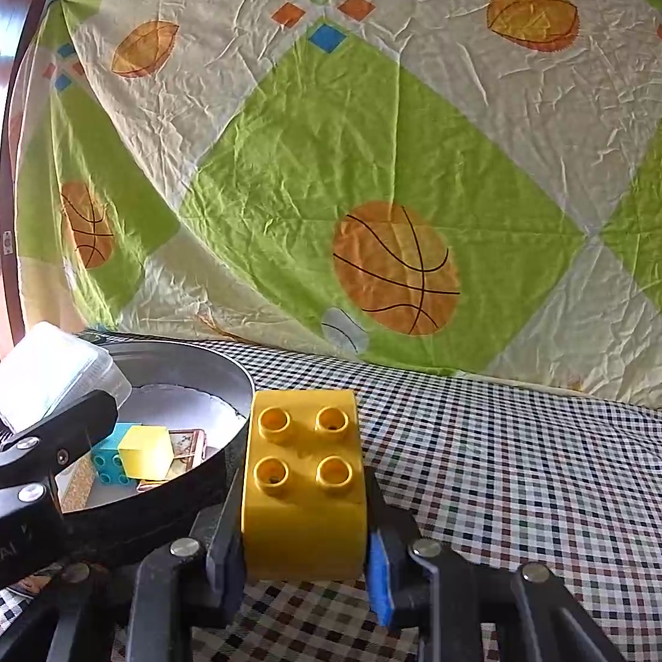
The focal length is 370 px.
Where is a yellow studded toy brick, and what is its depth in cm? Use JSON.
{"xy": [303, 506], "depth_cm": 8.8}
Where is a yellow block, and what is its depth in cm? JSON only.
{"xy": [146, 452], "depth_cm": 22.1}
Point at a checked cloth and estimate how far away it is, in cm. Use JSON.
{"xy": [569, 476], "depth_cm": 25.7}
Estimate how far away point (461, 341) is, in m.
0.426
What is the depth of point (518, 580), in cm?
6.1
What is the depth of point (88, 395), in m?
0.122
